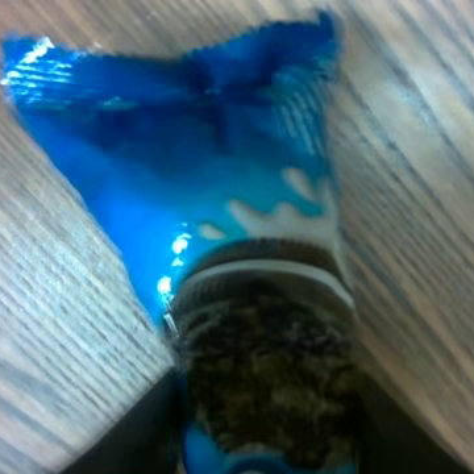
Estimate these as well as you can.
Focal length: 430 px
Question: Exercise: find the lateral displacement from the fingertips to the blue packet. Round it.
Answer: Approximately 2 cm left.

